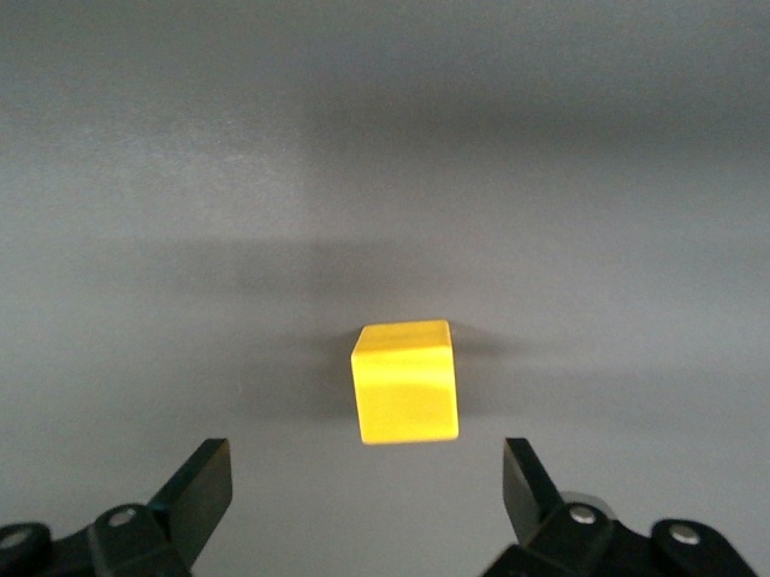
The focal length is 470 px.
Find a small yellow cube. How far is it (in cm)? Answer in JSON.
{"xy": [402, 361], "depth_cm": 22.6}
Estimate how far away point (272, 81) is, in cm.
24.8
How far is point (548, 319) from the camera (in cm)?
26.7
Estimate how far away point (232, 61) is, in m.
0.247
